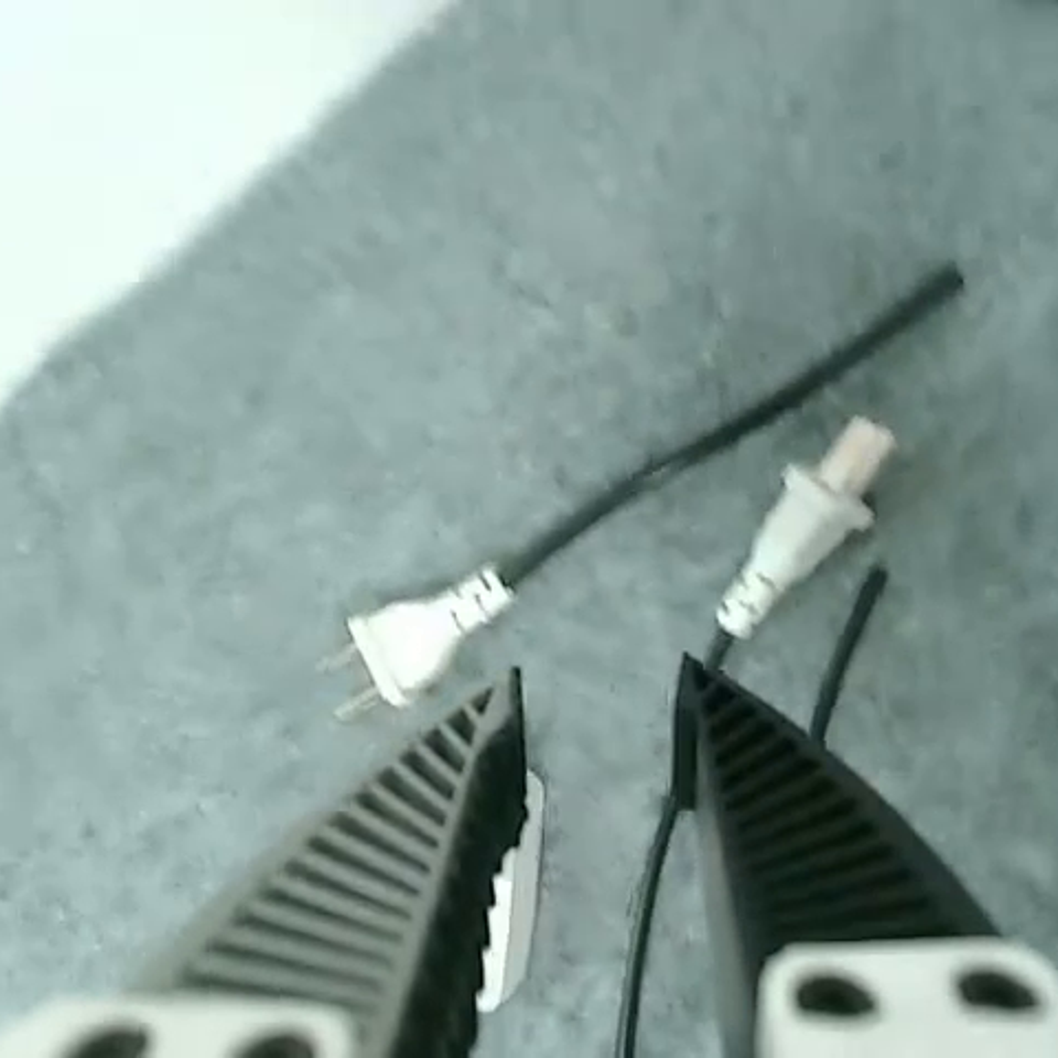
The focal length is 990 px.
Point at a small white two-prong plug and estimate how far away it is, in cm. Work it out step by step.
Pixel: (404, 644)
Edges: (404, 600), (435, 682)
Apparent size = √((435 − 404)² + (682 − 600)²) = 88 px
Physical size ≈ 2.2 cm
Depth = focal length × physical size / apparent size = 990 × 2.2 / 88 = 24.8 cm
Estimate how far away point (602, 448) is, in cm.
24.4
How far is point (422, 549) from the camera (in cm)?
25.5
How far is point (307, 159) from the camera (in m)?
0.282
